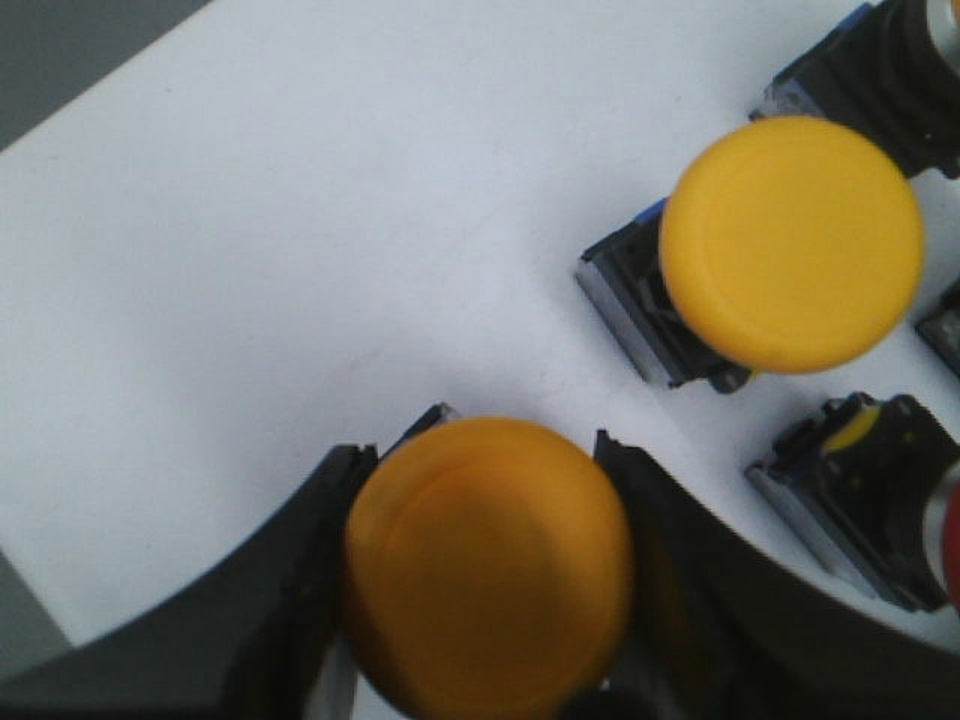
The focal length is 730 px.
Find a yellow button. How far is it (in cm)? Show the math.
Pixel: (791, 236)
Edge pixels: (660, 245), (921, 245)
Size in the image = 921 - 660 = 261 px
Real size ≈ 3.8 cm
Distance from the camera = focal length * real size / size in the image = 730 * 3.8 / 261 = 10.6 cm
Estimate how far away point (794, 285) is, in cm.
10.8
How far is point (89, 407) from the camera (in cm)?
17.7
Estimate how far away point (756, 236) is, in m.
0.108
